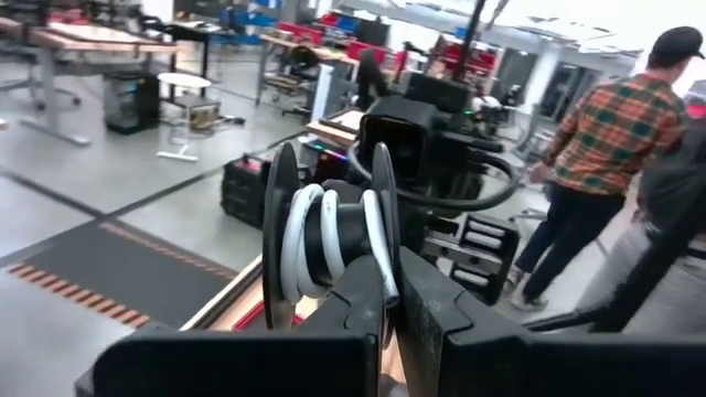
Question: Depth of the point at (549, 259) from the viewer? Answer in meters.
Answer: Maybe 2.266 m.

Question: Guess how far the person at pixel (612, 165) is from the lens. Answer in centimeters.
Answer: 189.6 cm from the camera.

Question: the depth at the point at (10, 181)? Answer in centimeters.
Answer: Depth: 243.2 cm.

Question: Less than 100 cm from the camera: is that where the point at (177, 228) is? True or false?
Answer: false

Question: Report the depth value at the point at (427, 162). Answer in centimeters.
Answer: About 24.4 cm.

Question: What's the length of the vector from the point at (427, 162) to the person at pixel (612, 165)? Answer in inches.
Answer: My estimate is 83.8 in.

